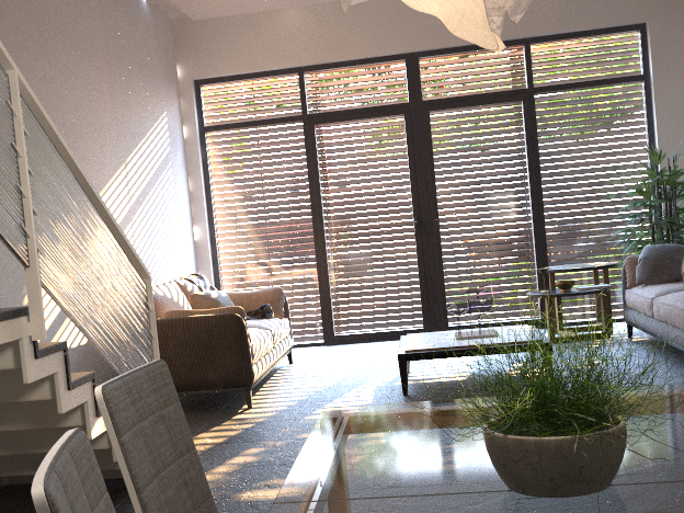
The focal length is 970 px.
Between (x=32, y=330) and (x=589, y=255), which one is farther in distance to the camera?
(x=589, y=255)

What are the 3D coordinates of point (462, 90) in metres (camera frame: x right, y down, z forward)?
(1.21, -1.68, 10.05)

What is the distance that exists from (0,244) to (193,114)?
16.2ft

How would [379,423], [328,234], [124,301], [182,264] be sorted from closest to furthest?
[379,423], [124,301], [182,264], [328,234]

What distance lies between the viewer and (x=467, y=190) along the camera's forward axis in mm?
10085

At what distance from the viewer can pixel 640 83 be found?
32.5 feet

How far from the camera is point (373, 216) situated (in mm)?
10175

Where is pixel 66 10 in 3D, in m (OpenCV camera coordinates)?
(-1.97, -1.76, 6.89)

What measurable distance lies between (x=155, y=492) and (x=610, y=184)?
8601mm

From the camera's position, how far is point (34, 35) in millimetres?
6235

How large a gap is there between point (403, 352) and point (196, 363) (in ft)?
4.79

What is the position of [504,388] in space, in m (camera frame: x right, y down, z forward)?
(0.27, 0.22, 1.62)

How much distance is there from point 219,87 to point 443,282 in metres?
3.11

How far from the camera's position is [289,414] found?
642cm

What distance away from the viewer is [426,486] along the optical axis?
5.74ft

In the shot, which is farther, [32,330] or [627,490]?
[32,330]

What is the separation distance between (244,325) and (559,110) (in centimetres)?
472

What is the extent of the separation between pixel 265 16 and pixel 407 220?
2549 millimetres

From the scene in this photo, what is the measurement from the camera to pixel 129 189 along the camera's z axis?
8.01 meters

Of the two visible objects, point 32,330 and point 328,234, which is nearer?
point 32,330

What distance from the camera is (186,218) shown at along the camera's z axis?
990cm

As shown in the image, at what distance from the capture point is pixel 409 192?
10135 mm

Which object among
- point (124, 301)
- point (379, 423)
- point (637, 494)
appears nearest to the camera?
point (637, 494)
